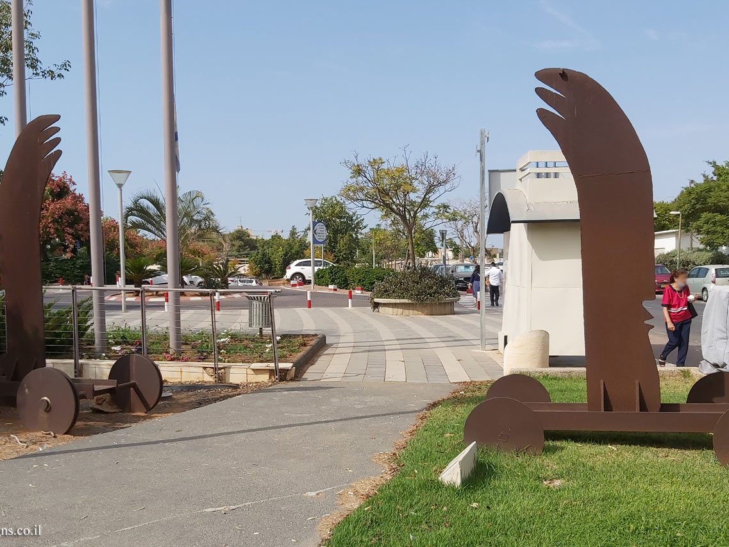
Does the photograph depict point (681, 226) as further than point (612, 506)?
Yes

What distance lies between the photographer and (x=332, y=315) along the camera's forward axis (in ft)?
67.7

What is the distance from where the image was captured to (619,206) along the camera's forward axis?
513 cm

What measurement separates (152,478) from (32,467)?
1.05m

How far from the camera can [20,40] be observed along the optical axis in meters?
10.7

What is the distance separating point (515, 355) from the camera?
29.4ft

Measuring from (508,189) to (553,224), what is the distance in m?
1.10

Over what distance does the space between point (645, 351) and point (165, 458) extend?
3.91 m

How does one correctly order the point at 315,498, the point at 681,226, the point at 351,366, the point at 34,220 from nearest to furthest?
the point at 315,498
the point at 34,220
the point at 351,366
the point at 681,226

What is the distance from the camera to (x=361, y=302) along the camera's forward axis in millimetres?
26799

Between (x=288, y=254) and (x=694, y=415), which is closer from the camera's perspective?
(x=694, y=415)

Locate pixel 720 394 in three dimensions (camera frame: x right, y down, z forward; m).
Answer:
(3.08, 1.05, 5.69)

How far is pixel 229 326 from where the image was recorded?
1295cm

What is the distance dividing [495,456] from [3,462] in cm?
385

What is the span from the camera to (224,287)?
1037 inches

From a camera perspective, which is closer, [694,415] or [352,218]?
[694,415]

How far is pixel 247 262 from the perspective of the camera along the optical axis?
51.3 meters

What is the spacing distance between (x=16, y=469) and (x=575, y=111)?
16.8ft

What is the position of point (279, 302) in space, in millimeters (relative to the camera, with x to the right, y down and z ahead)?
(-3450, 1194, 27270)

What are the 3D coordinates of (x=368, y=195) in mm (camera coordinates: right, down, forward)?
(191, -3243, 27993)

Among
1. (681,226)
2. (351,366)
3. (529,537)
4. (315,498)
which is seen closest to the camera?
(529,537)

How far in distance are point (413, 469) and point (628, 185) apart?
8.87 ft

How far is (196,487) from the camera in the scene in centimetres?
470
